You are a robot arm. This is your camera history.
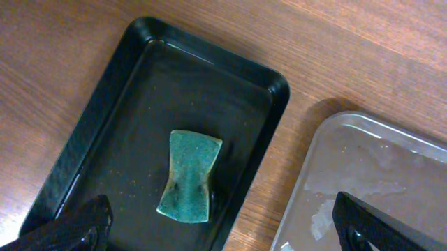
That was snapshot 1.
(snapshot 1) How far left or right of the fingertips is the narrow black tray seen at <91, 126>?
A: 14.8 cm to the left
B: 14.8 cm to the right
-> A: 14.8 cm to the left
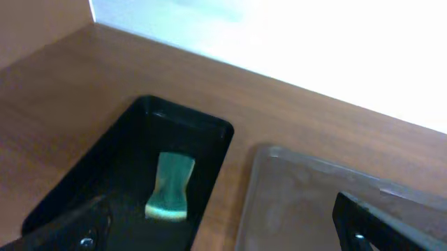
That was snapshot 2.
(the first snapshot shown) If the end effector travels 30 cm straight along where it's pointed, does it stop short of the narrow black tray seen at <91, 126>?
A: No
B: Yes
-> A: No
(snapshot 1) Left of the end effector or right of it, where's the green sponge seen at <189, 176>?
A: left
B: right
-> A: left
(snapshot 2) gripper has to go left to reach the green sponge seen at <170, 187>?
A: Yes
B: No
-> A: Yes
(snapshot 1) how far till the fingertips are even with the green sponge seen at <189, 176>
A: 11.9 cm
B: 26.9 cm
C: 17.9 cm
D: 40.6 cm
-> A: 11.9 cm
